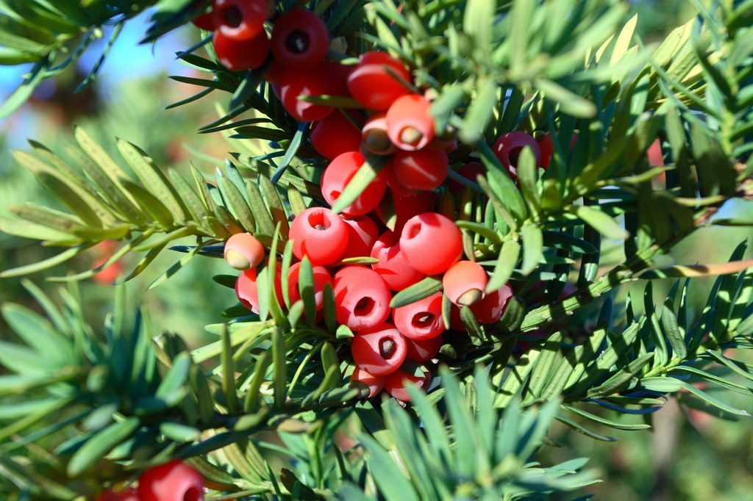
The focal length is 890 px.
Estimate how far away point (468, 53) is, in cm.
12.3
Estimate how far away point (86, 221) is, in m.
0.142
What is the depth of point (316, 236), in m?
0.148
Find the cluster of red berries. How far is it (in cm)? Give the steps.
Location: (376, 288)
Endpoints: (229, 241), (498, 319)
Span in pixels = √((498 - 229)² + (319 - 241)²) = 280 px
Real span ≈ 4.8 cm
Distance = focal length × real span / span in pixels = 890 × 4.8 / 280 = 15.3 cm
